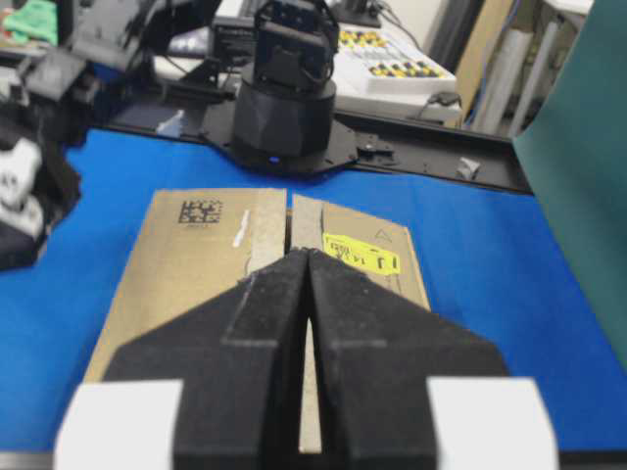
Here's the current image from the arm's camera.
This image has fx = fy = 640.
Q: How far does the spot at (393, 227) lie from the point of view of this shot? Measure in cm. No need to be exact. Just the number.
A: 53
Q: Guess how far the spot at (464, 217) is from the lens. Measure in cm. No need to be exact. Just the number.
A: 78
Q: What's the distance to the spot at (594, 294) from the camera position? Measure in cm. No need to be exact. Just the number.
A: 68
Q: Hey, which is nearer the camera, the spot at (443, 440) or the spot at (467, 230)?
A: spot at (443, 440)
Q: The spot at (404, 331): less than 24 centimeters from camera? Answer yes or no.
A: Yes
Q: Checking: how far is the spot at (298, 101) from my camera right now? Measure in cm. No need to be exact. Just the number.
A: 75
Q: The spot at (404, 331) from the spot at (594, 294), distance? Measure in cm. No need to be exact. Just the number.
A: 65
